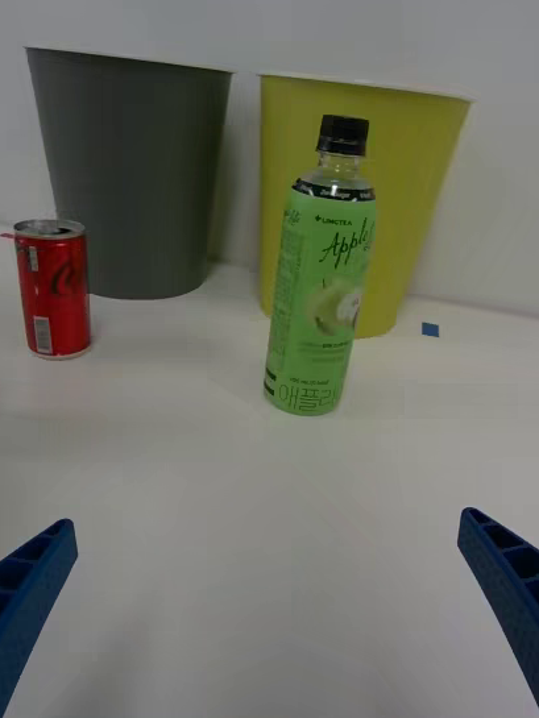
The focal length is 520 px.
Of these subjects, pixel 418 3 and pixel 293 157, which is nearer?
pixel 293 157

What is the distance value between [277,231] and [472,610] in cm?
37.5

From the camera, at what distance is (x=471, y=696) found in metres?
0.217

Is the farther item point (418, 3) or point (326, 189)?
point (418, 3)

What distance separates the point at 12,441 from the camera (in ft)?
1.095

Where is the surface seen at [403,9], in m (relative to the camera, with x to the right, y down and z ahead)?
(0.140, -0.365, 0.550)

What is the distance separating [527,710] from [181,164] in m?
0.502

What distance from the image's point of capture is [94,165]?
499 mm

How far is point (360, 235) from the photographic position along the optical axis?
1.102ft

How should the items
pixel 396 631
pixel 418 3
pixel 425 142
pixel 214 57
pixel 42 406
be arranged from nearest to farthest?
pixel 396 631
pixel 42 406
pixel 425 142
pixel 418 3
pixel 214 57

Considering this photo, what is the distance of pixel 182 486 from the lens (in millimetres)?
314

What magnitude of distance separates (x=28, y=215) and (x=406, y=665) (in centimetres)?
74.2

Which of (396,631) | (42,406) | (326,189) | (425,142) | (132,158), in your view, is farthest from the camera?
(132,158)

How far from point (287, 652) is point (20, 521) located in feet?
0.520

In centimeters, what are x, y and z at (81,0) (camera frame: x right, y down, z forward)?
(-21.8, -41.4, 60.8)

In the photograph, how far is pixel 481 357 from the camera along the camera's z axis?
535 mm

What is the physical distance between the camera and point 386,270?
507 mm

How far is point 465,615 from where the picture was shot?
25.3cm

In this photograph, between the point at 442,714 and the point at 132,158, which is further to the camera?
the point at 132,158

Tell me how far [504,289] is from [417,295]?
0.107 metres

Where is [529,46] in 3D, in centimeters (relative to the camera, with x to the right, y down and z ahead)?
(26.8, -32.2, 54.2)

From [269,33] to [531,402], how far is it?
0.481 metres

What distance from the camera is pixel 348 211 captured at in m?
0.327
